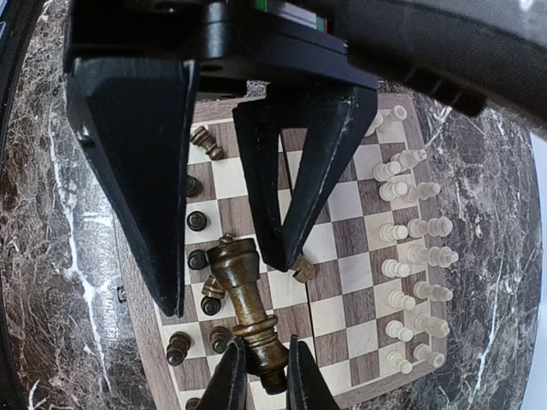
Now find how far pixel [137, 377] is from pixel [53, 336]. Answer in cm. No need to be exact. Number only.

9

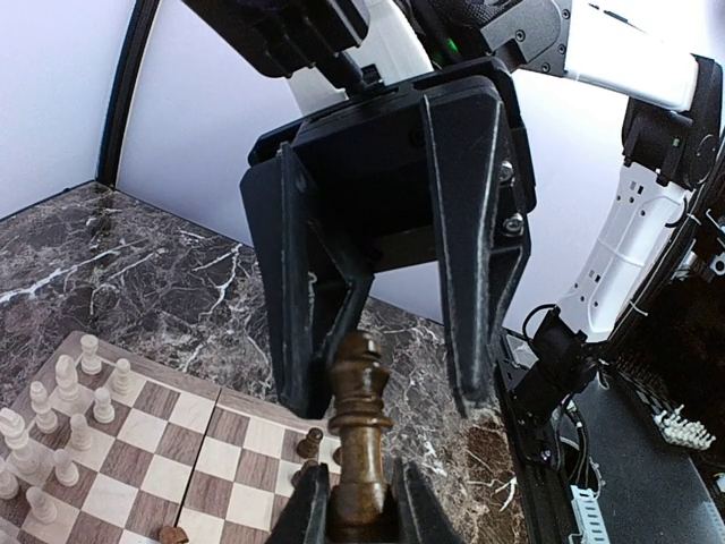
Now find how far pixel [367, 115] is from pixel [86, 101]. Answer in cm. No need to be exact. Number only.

62

